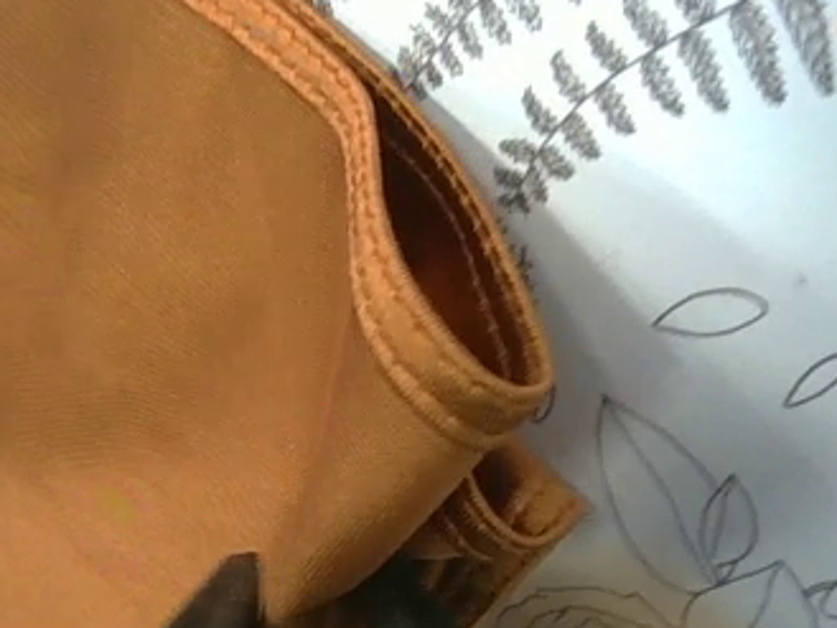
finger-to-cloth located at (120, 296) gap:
64 millimeters.
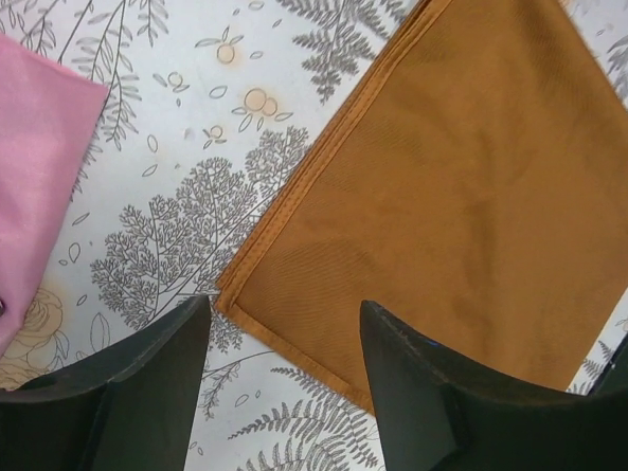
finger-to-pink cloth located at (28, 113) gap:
114 millimeters.
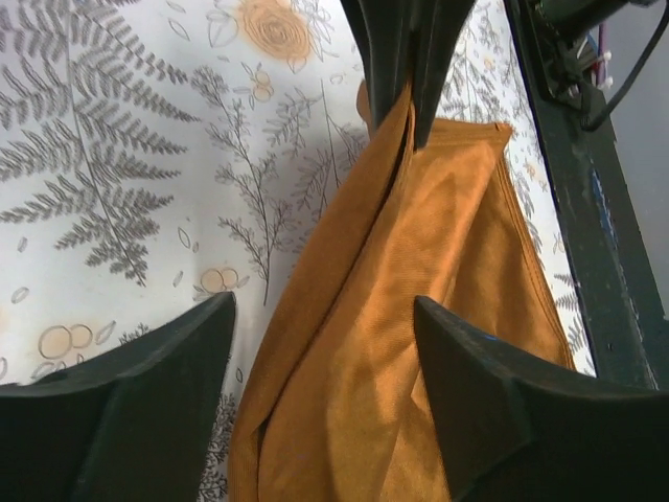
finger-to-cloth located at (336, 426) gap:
56 millimeters.
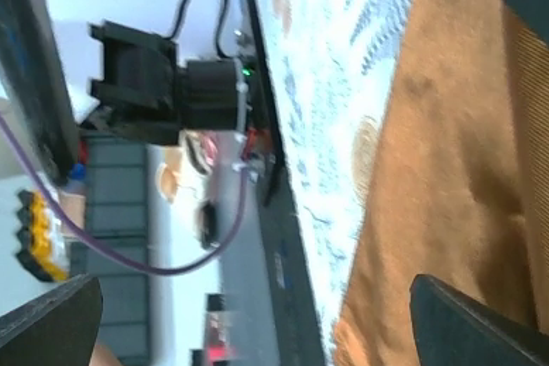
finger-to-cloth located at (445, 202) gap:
64 millimeters.
